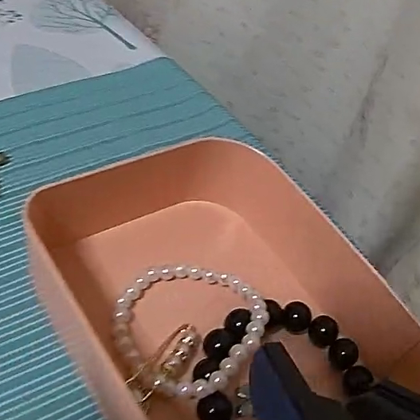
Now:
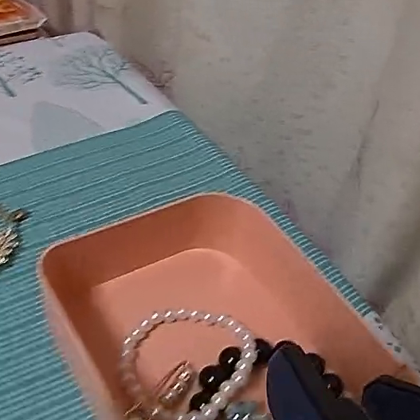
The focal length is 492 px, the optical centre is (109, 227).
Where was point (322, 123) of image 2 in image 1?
[319, 80]
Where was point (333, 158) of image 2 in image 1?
[329, 117]
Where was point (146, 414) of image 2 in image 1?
[145, 385]
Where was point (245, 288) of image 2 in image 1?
[249, 244]
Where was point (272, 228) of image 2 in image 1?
[282, 178]
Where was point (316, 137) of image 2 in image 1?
[312, 94]
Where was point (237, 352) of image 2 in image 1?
[245, 315]
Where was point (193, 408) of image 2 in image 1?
[198, 377]
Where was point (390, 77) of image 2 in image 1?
[400, 32]
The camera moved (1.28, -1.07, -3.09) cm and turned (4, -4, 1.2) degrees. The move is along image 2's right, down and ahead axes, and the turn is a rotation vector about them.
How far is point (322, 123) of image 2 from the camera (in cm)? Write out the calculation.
Match in image 1: (319, 80)
Lens distortion: too large to triangulate
Estimated depth ≈ 41.2 cm
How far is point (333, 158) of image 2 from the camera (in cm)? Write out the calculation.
Match in image 1: (329, 117)
Lens distortion: too large to triangulate
Estimated depth ≈ 41.4 cm
